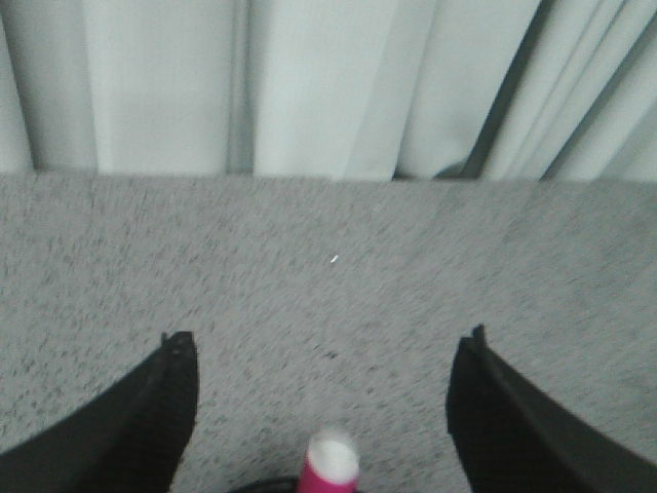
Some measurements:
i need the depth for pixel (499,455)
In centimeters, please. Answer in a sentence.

The range from the camera to pixel (499,455) is 8.8 cm.

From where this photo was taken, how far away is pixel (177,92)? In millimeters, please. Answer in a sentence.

Pixel (177,92) has a depth from the camera of 334 mm.

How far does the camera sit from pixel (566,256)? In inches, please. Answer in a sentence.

Pixel (566,256) sits 17.0 in from the camera.

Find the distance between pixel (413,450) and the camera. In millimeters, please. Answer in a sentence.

Looking through the camera, pixel (413,450) is about 268 mm away.

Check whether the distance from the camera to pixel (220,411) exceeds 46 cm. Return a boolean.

false

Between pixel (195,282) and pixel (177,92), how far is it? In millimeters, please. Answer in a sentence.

The distance of pixel (177,92) from pixel (195,282) is about 126 mm.

